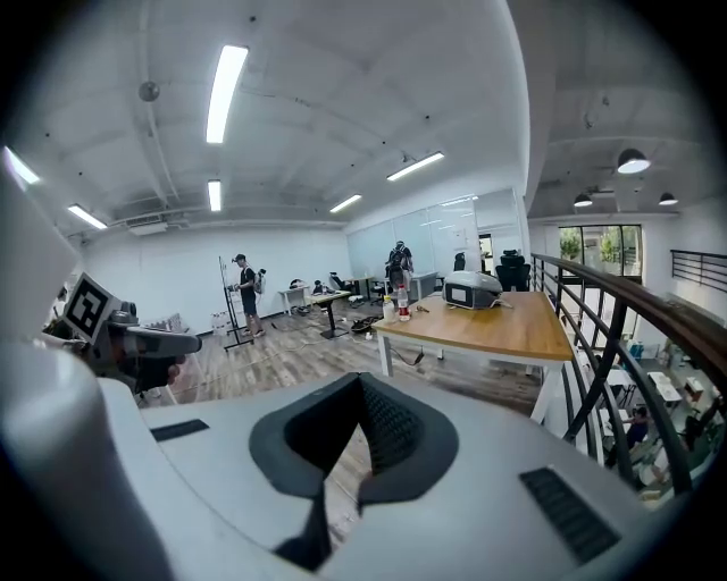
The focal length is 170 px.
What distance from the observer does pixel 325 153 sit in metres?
3.218

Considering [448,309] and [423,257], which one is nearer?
[448,309]

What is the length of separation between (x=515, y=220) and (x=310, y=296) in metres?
4.940

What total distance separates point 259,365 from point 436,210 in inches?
187.30

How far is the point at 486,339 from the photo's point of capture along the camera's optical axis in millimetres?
640

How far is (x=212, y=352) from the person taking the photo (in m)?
2.652

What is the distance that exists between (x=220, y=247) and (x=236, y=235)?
1.888 feet

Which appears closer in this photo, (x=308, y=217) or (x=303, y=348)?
(x=303, y=348)

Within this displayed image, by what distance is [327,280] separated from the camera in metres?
6.011

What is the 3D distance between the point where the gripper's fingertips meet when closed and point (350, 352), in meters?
2.348

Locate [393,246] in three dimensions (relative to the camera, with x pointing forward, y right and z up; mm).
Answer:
(4894, 931, 1228)

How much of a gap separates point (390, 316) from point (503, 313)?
0.693 metres

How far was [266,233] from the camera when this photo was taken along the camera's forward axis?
4739 millimetres

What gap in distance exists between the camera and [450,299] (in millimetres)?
1177

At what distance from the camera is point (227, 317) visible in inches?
147.05

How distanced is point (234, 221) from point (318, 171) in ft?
8.488

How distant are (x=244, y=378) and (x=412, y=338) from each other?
219.8 centimetres

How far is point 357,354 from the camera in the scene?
220.2 cm

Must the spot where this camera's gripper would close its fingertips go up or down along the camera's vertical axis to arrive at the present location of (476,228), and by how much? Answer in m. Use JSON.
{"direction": "up", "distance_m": 1.354}

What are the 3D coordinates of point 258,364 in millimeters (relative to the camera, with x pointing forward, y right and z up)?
(2167, -1494, -1103)

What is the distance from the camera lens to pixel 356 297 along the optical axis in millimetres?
4965

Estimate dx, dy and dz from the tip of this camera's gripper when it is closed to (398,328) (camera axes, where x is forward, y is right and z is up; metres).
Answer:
(0.868, 0.219, -0.178)

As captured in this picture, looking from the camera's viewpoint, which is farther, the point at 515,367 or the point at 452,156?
the point at 452,156

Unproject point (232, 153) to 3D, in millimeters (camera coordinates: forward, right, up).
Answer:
(2375, -2536, 2658)

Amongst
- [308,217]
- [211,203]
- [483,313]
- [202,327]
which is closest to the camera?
[483,313]

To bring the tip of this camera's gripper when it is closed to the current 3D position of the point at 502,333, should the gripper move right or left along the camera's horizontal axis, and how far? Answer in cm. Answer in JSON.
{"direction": "right", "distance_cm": 65.5}

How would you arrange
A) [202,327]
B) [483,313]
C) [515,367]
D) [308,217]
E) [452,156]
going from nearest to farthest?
[483,313] < [515,367] < [452,156] < [202,327] < [308,217]
